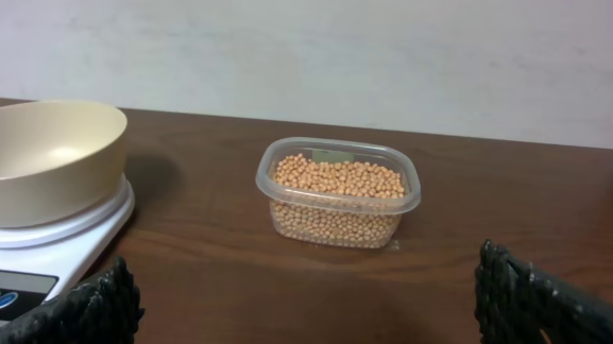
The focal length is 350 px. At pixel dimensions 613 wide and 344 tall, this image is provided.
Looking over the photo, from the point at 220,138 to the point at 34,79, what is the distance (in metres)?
0.381

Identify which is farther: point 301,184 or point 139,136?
point 139,136

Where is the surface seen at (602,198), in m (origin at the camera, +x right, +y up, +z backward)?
(0.394, -0.034, -0.465)

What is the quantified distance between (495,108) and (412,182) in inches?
13.73

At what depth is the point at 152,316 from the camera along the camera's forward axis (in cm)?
27.0

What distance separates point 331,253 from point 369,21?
1.216 ft

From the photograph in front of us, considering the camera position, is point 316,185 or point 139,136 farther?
point 139,136

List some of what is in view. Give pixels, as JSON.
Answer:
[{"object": "clear plastic tub", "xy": [339, 192]}]

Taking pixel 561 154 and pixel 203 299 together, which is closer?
pixel 203 299

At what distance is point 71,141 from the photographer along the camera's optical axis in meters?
0.380

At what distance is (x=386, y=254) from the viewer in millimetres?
348

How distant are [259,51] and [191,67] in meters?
0.122

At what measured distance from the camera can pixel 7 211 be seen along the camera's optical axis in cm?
26.2

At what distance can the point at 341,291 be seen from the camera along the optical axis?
30.5cm

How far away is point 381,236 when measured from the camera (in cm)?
33.6

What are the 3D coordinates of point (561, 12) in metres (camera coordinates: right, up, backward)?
(0.377, 0.236, -0.509)

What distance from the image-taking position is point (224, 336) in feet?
0.858

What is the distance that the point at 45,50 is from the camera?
0.578 metres
